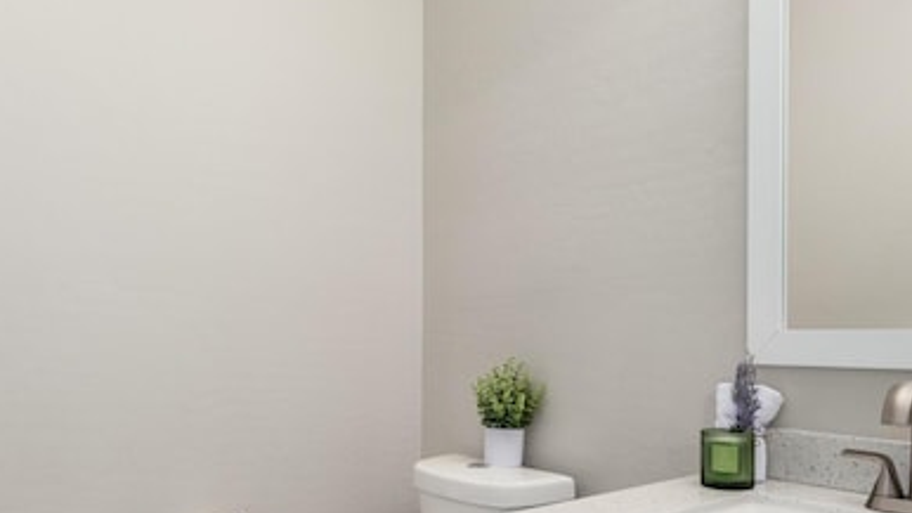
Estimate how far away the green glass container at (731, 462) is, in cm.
114.9
